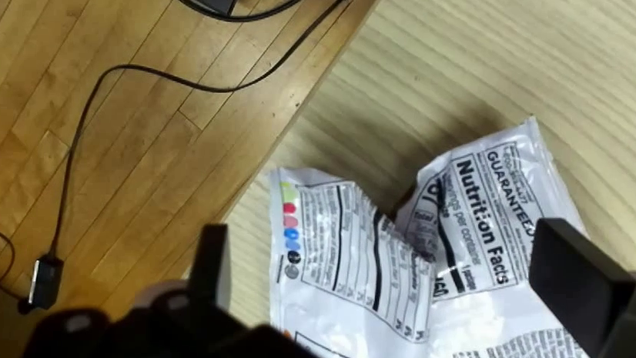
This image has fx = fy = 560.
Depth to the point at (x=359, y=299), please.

20.0 centimetres

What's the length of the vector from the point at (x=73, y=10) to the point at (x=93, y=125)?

20.6 centimetres

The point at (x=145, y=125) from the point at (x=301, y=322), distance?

86.4 centimetres

